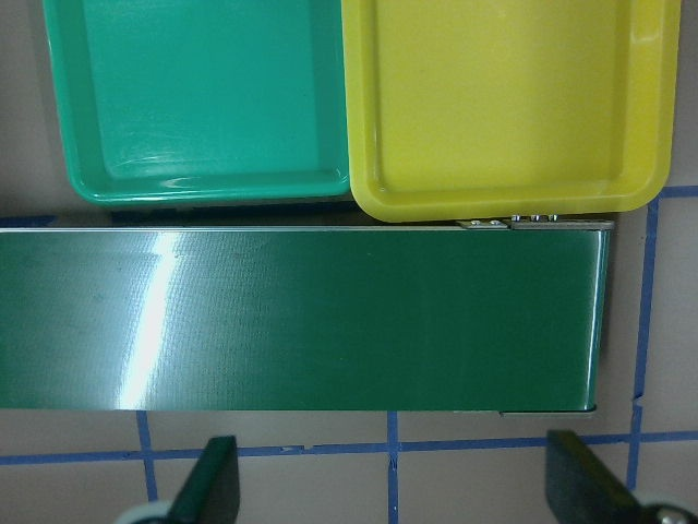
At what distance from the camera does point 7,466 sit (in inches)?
20.11

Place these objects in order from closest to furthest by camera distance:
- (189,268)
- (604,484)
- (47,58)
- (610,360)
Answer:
(604,484), (189,268), (47,58), (610,360)

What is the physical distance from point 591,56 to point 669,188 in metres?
0.137

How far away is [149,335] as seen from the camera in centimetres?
41.3

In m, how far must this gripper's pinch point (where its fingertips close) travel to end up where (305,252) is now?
0.247

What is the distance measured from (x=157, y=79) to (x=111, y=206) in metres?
0.116

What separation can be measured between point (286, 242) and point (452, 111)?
18.4cm

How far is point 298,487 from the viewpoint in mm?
512

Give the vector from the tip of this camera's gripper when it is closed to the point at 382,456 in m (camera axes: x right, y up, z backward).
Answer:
(0.016, -0.138, -0.345)

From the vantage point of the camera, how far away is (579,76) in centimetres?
42.9

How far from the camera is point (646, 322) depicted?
47.5cm

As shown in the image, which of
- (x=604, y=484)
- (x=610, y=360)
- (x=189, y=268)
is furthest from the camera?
(x=610, y=360)

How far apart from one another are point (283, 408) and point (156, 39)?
329 millimetres

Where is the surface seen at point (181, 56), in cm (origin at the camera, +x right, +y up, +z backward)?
(-14.8, 17.2, -42.8)

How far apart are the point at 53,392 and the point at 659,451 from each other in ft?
1.873

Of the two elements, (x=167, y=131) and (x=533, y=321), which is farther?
(x=167, y=131)

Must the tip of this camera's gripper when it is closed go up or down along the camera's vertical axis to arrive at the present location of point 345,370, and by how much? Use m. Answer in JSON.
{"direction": "down", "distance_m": 0.032}

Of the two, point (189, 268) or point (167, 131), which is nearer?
point (189, 268)

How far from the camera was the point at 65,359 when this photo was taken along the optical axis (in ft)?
1.370

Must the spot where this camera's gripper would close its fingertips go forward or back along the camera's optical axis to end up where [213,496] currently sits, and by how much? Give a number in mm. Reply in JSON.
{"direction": "back", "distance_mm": 39}

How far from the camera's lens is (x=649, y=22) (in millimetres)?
405

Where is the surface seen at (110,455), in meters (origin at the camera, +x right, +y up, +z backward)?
(-0.247, -0.199, -0.506)

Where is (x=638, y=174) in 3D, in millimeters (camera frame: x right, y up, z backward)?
(240, 72, -427)

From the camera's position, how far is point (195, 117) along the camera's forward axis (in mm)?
438

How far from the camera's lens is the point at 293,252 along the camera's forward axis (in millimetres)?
393

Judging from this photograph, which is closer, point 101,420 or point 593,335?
point 593,335

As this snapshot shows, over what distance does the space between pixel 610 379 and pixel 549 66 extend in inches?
11.73
